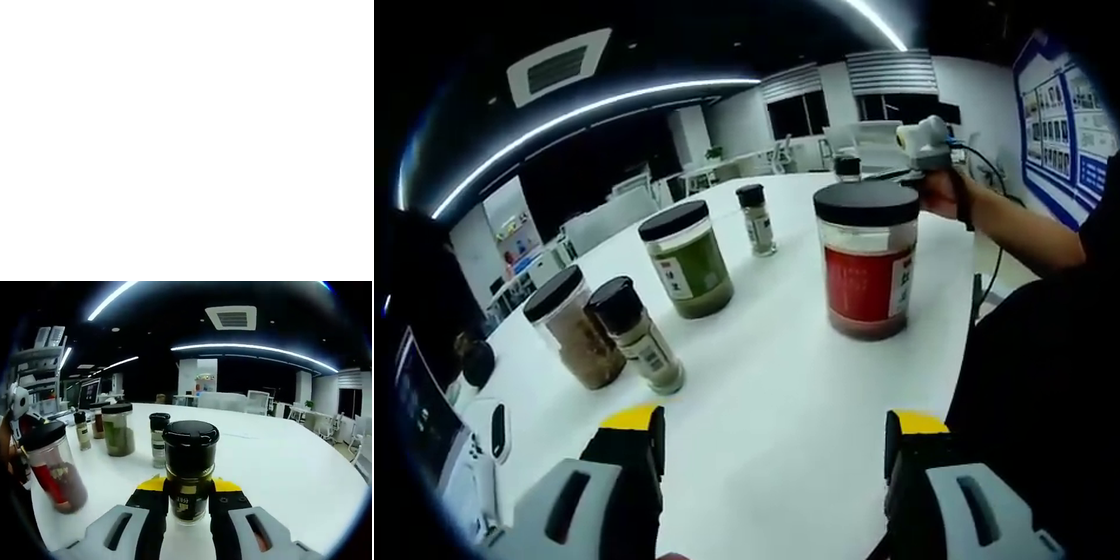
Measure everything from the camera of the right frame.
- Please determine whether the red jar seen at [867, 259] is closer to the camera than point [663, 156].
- Yes.
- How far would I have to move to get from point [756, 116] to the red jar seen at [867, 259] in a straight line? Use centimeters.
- About 587.8 cm.
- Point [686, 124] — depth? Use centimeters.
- About 511.5 cm.
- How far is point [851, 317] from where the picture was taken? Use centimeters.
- About 19.0 cm.
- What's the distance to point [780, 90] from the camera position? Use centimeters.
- About 403.6 cm.
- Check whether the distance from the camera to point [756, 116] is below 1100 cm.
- Yes.
